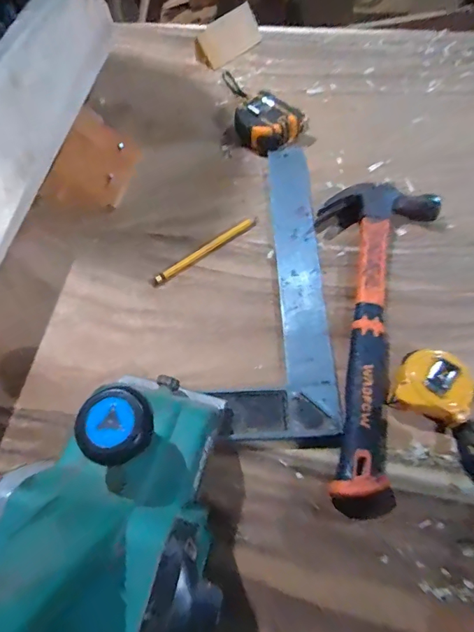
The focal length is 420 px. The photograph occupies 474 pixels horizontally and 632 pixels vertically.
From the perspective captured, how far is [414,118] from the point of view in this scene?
548 mm

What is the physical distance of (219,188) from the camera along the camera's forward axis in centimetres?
51.0

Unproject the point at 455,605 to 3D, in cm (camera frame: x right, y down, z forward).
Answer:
(15.7, 20.9, 30.0)

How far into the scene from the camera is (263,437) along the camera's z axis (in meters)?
0.359

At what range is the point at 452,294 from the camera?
1.390 feet

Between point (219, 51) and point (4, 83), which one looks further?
point (219, 51)

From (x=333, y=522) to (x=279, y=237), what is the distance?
11.23 inches

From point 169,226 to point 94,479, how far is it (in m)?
0.294

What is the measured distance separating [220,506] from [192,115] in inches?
19.60

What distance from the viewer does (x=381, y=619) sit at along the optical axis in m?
0.303

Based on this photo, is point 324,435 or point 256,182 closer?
point 324,435

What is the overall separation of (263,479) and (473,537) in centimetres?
16.9

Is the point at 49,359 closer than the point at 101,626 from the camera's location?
No

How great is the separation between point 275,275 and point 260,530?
242 mm

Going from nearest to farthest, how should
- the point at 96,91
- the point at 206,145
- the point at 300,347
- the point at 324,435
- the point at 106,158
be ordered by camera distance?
1. the point at 324,435
2. the point at 300,347
3. the point at 106,158
4. the point at 206,145
5. the point at 96,91

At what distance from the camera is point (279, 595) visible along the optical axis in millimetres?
316

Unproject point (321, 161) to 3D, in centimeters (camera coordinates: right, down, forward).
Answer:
(10.5, -19.3, 51.9)

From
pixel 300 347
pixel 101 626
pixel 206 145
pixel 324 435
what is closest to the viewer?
pixel 101 626

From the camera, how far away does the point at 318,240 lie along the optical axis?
0.464 metres

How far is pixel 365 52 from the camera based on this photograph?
0.624 meters

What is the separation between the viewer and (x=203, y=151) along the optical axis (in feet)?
1.769

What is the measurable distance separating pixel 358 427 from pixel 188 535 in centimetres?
16.6

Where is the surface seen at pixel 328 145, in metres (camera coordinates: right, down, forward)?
(0.116, -0.217, 0.531)
